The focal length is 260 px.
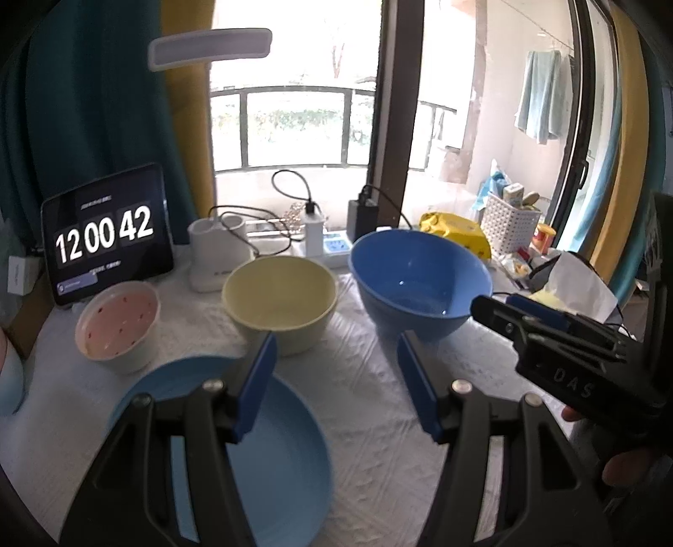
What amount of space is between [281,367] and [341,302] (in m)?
0.123

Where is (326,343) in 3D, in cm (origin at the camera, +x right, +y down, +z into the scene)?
(-0.9, 8.0, 28.2)

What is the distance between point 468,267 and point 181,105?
449mm

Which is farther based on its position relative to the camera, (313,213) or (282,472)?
(313,213)

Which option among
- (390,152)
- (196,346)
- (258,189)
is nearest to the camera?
(196,346)

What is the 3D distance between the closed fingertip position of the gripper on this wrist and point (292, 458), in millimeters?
121

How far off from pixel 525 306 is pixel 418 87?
0.467m

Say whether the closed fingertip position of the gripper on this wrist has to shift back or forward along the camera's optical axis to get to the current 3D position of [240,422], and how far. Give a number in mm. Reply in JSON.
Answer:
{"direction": "back", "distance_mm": 63}

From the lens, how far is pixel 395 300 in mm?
334

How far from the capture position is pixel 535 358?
0.260 ft

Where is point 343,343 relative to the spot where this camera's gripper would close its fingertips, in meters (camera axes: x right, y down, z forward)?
(0.011, 0.047, 0.153)

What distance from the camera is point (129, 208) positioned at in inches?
11.46

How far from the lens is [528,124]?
1178 mm

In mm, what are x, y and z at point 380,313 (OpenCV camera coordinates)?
(44, 40, 242)

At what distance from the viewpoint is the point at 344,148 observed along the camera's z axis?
178.4 centimetres

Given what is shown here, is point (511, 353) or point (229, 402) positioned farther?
point (511, 353)

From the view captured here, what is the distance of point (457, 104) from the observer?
1.689 meters

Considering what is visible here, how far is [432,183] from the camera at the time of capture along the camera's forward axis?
202.5cm

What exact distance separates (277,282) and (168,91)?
0.316 meters

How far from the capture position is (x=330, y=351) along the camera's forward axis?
0.900ft

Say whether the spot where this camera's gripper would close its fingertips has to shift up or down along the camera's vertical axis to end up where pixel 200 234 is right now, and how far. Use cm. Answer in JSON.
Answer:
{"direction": "up", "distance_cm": 8.8}

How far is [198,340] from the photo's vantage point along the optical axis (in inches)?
10.40

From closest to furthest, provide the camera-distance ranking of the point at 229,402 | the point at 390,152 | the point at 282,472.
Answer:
the point at 229,402
the point at 282,472
the point at 390,152

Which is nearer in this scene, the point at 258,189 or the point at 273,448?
the point at 273,448

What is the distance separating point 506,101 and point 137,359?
9.002ft

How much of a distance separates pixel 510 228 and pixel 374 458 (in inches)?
17.63

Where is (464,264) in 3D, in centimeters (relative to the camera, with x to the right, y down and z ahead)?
(16.7, -0.9, 30.2)
